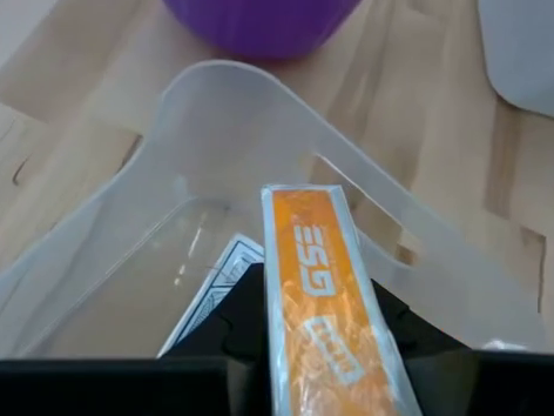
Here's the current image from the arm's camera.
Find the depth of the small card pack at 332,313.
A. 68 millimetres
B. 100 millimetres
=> A. 68 millimetres
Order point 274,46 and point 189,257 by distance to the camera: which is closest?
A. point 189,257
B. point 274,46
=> A. point 189,257
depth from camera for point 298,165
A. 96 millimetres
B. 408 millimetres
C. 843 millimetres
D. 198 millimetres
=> D. 198 millimetres
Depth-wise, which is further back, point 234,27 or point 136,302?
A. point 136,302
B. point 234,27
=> B. point 234,27
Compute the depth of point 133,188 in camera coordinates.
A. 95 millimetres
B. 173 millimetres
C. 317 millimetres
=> B. 173 millimetres
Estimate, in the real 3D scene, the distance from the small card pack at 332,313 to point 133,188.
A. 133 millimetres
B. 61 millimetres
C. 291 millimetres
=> A. 133 millimetres
